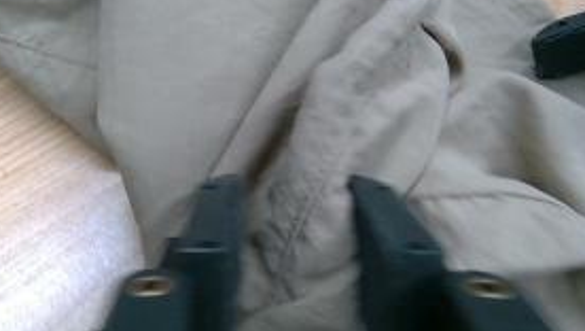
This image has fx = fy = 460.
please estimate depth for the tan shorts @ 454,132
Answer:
In this image, the depth of the tan shorts @ 454,132 is roughly 16.8cm.
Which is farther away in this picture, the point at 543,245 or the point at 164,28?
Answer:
As for the point at 543,245 and the point at 164,28, the farther away is the point at 164,28.
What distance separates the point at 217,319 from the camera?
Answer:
The point at 217,319 appears at a camera distance of 7.4cm.
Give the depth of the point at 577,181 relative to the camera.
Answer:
The point at 577,181 is at a depth of 13.5cm.
